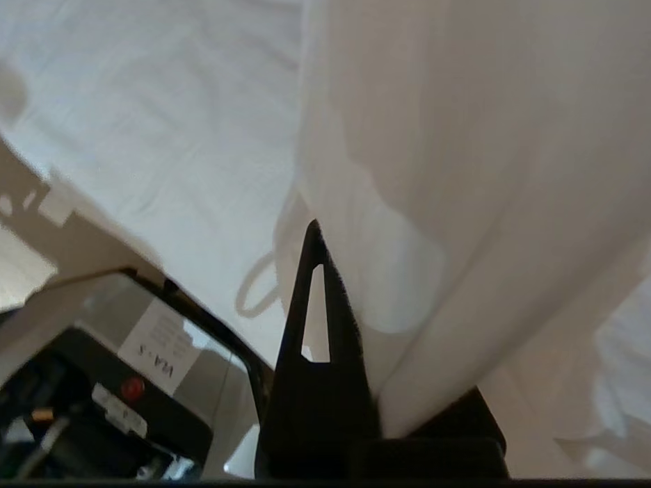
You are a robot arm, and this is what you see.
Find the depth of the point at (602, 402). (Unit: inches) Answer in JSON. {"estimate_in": 9.3}
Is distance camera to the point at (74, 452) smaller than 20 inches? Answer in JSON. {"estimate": false}
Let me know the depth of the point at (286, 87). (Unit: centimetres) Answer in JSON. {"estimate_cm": 29.7}
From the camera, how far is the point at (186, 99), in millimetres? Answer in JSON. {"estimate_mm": 300}
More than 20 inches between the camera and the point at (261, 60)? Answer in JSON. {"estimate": false}
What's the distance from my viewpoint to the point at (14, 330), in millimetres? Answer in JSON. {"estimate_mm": 721}
